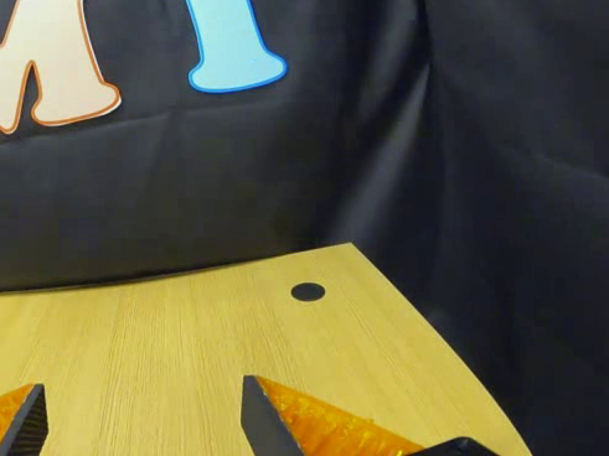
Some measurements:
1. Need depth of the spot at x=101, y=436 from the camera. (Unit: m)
Around 0.338 metres
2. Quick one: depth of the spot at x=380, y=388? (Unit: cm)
Around 44.1 centimetres
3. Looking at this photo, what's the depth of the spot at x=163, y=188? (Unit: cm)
Around 61.7 centimetres
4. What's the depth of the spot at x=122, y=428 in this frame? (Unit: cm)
Around 35.7 centimetres
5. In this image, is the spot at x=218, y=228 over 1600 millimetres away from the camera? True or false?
False
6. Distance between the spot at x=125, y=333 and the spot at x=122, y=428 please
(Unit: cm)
Around 18.9 centimetres
